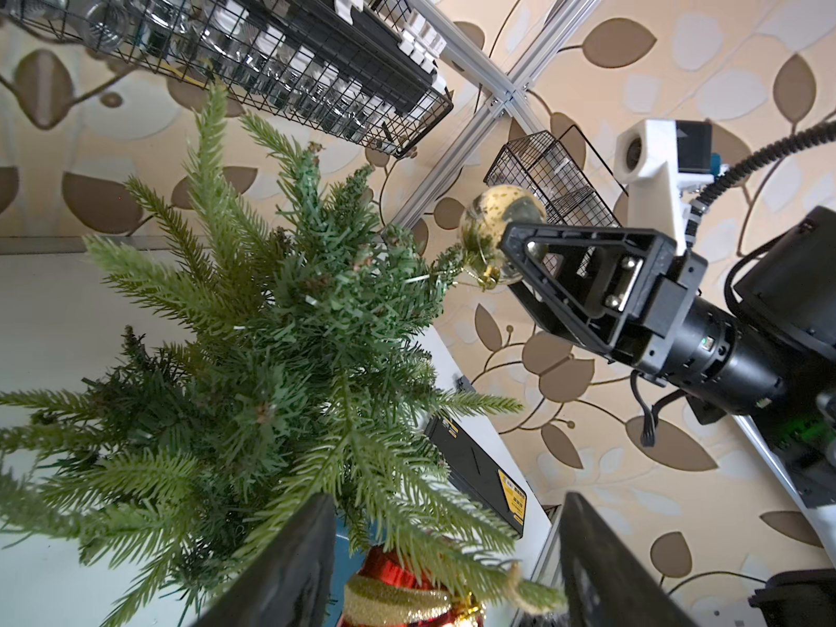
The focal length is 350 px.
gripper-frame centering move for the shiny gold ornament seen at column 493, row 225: Right 0.027m and up 0.037m.
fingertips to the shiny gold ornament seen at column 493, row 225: 0.154m.
